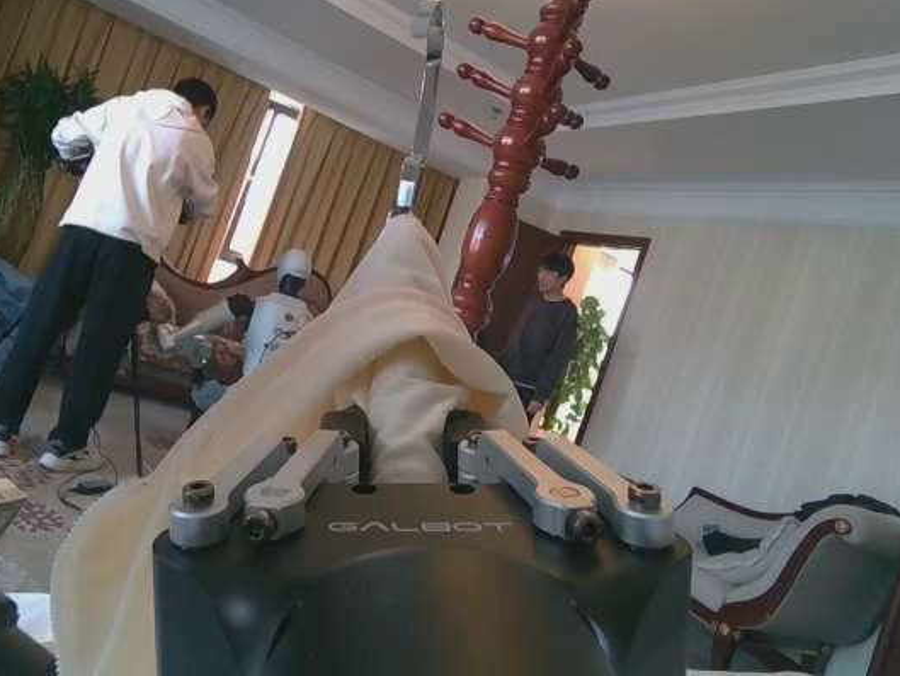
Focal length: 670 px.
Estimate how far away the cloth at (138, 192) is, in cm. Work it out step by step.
Physical span ≈ 60.7 cm
Opposite edges: (127, 98), (145, 252)
Span in the image = √((145 - 127)² + (252 - 98)²) = 155 px
Distance from the camera = focal length · physical span / span in the image = 670 · 60.7 / 155 = 262.4 cm
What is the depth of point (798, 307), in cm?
369.7
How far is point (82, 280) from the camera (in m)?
2.516
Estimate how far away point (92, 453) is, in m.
2.686
